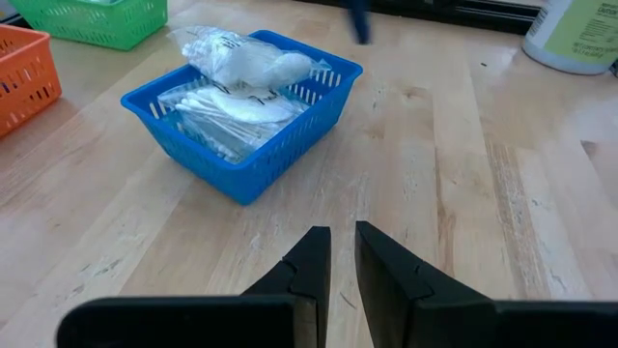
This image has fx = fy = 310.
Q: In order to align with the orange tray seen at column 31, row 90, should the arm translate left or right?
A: left
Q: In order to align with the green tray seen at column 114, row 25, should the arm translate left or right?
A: left
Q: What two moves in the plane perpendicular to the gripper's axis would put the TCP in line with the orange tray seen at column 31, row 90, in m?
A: left by 0.251, up by 0.035
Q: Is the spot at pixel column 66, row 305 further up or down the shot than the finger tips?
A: Down.
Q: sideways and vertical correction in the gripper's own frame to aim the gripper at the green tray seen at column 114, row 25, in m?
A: left by 0.226, up by 0.095
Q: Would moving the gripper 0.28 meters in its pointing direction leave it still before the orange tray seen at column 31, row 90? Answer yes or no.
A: No.
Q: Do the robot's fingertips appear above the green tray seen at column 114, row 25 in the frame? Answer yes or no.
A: No.
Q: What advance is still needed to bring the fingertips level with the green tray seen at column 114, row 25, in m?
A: 0.276
